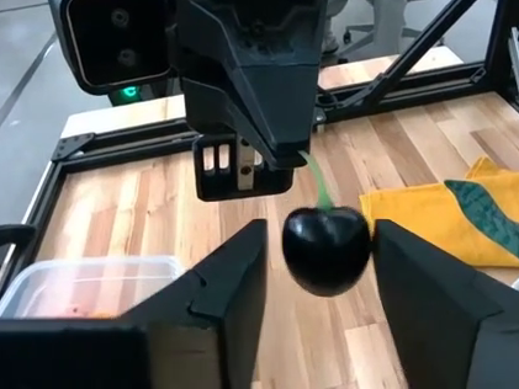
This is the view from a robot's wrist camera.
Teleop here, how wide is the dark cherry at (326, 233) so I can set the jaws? 0.8 inches
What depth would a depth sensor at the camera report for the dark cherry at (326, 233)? 3.7 inches
